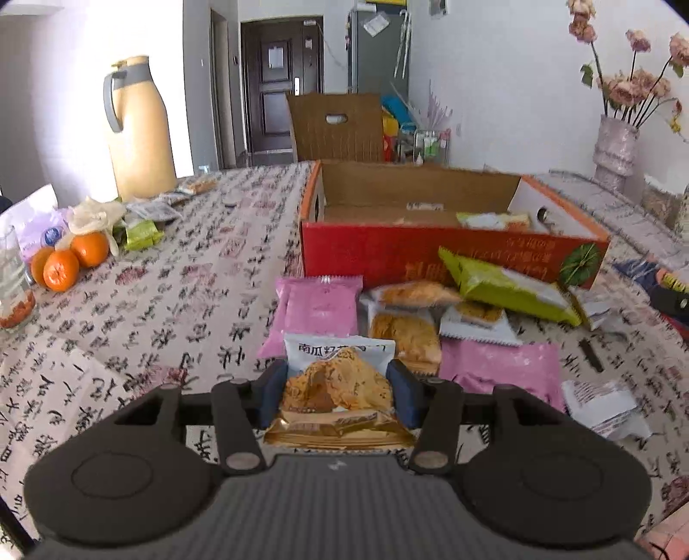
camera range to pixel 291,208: 468 millimeters
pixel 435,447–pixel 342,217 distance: 391 millimeters
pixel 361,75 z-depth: 2553 millimeters
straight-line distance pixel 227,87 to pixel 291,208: 3830 millimeters
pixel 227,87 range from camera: 3216 millimeters
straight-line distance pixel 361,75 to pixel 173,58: 1705 millimeters
